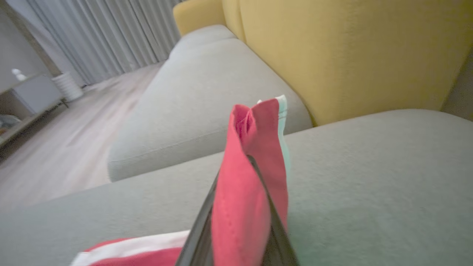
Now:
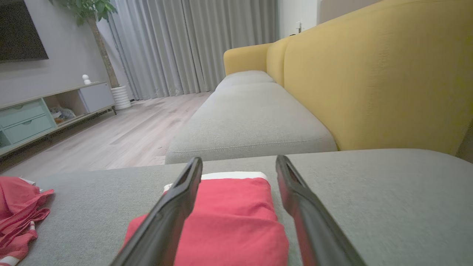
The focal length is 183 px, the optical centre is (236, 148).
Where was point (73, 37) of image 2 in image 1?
out of view
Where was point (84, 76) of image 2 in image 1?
[14, 70]
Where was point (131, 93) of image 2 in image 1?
[80, 78]
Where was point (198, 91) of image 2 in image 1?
[156, 61]
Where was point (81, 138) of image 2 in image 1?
[34, 145]
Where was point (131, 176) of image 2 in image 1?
[44, 225]
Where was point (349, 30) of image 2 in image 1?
out of view
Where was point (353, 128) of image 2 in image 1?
[327, 92]
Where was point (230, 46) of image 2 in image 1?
[179, 0]
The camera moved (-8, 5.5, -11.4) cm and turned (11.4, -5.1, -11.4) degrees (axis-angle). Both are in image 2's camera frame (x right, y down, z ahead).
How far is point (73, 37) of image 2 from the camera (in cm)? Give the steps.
Same point in image 1: out of view, so can't triangulate
Estimated depth ≈ 245.2 cm
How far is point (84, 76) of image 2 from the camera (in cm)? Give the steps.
Same point in image 1: (14, 70)
Lens distortion: too large to triangulate
Estimated depth ≈ 245.0 cm
